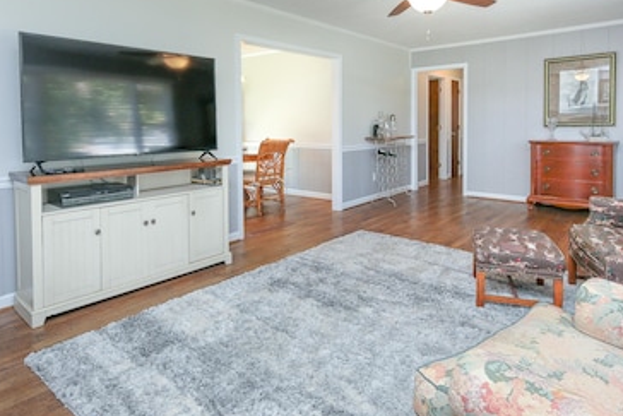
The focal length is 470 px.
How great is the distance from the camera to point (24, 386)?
2222mm

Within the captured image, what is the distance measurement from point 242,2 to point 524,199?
464 cm

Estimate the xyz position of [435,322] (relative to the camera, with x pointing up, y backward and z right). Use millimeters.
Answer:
(-668, -2714, 729)

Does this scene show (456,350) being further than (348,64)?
No

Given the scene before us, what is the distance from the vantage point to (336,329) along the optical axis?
2677mm

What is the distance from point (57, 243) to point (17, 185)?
1.54ft

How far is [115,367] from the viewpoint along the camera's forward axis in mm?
2315

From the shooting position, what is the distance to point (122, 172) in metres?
3.18

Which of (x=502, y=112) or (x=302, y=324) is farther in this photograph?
(x=502, y=112)

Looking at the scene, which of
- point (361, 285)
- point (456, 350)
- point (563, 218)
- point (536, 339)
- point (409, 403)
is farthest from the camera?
point (563, 218)

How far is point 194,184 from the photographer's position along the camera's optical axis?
3938 mm

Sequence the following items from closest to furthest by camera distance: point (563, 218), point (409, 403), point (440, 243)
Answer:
point (409, 403)
point (440, 243)
point (563, 218)

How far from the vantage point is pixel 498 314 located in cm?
280

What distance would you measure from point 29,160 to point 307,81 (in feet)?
15.9

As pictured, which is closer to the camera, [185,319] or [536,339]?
[536,339]

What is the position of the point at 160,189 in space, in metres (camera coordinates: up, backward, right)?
(0.15, -3.73, -1.18)

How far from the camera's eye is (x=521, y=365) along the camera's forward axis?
132cm

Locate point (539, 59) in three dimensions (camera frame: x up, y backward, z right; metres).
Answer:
(2.02, -6.18, 3.10)

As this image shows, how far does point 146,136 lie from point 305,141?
163 inches

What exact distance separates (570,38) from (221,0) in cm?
449

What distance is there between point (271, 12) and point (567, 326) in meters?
4.22

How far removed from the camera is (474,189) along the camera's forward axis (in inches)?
277

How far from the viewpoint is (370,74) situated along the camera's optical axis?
655cm
